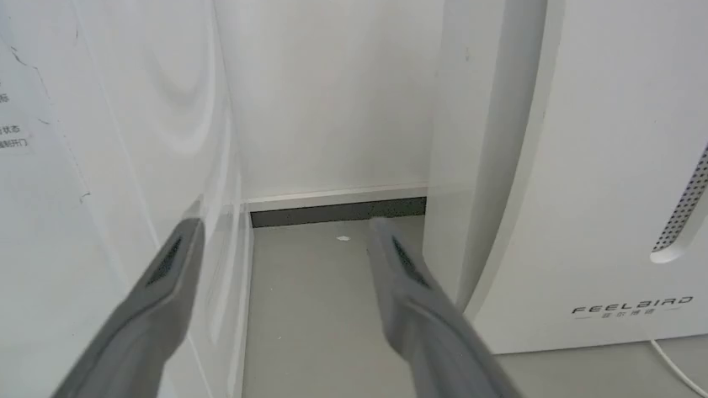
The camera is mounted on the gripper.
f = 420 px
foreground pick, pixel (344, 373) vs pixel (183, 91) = pixel (183, 91)
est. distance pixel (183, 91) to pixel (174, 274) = 33.8 centimeters
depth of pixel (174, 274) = 8.2 centimeters
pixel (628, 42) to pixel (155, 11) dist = 36.9 centimeters
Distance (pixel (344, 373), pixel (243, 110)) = 44.7 centimeters
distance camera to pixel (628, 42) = 35.4 centimeters
